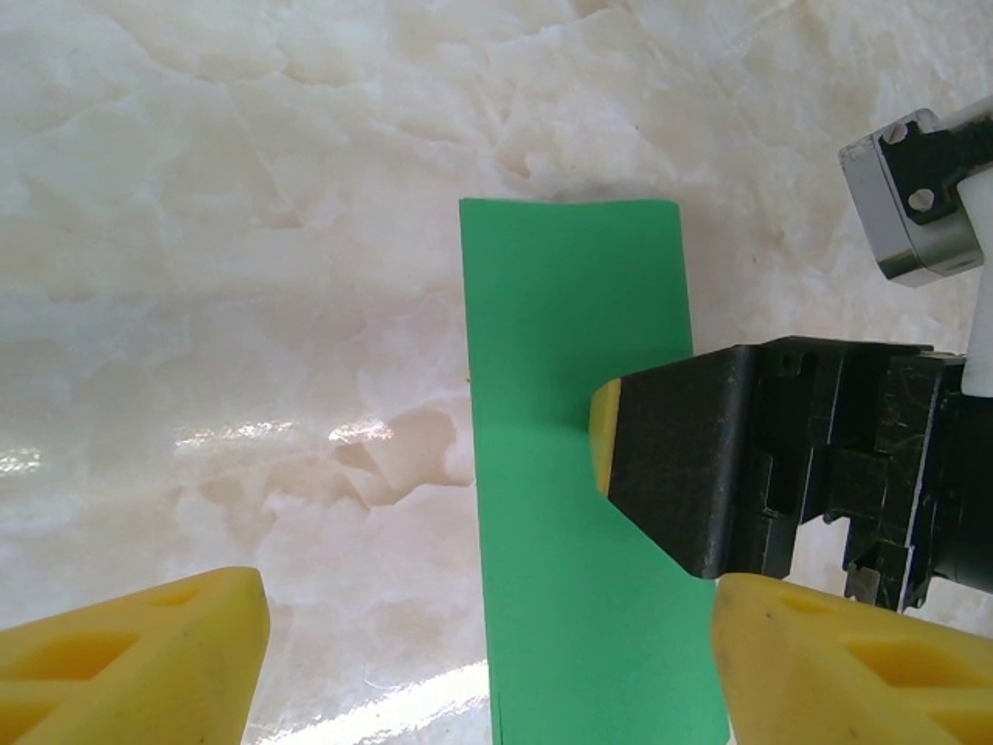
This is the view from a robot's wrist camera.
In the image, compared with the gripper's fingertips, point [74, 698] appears lower.
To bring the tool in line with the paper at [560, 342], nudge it right.
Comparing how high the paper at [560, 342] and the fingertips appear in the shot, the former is higher.
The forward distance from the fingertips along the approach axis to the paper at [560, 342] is 0.14 meters.
